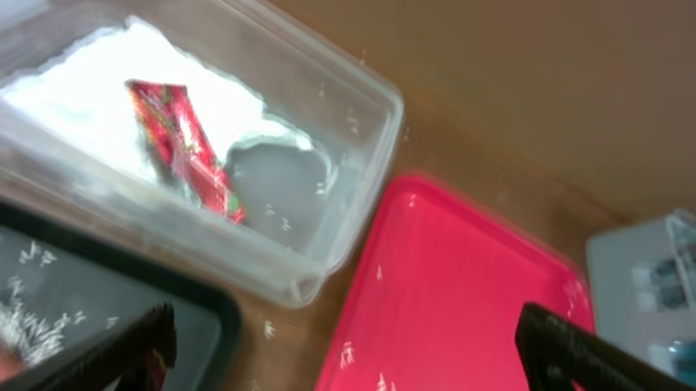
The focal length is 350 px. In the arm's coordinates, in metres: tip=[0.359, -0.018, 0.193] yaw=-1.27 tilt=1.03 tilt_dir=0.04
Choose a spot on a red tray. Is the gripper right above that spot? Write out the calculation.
Red tray: at (450, 275)
Going straight down, the gripper lands at: (235, 368)
Gap right in the image ≈ 0.206 m
Gap up in the image ≈ 0.098 m
Image right, in the arm's axes = (cos(yaw), sin(yaw)) = (cos(-1.27), sin(-1.27)) = (0.296, -0.955)
Image up, in the arm's axes = (-sin(yaw), cos(yaw)) = (0.955, 0.296)
Move = gap right * image right + gap up * image up = 0.206 * (0.296, -0.955) + 0.098 * (0.955, 0.296) = (0.155, -0.168) m
Target = tip + move = (0.359, -0.018) + (0.155, -0.168) = (0.514, -0.186) m
Length of the move = sqrt(0.155^2 + (-0.168)^2) = 0.229 m
Lined up (within 0.02 m)? 0.229 >= 0.02, so no
